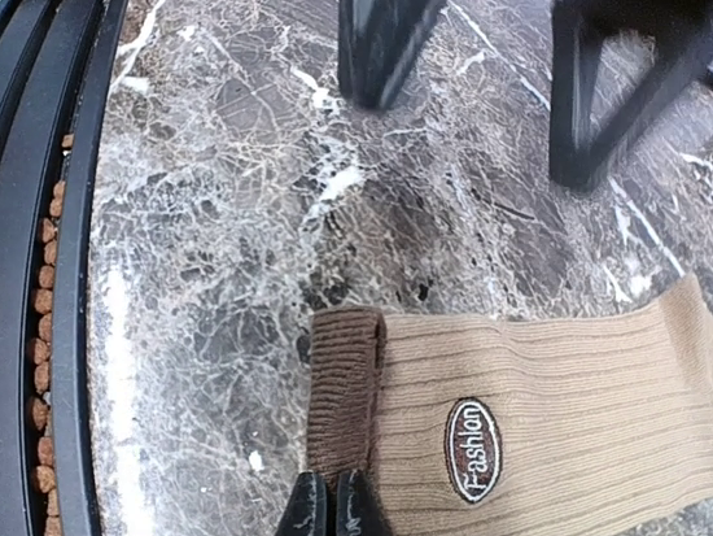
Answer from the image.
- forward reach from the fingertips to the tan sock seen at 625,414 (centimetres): 2
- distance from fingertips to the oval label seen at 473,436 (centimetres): 4
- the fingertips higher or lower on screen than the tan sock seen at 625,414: lower
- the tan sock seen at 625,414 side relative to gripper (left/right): right
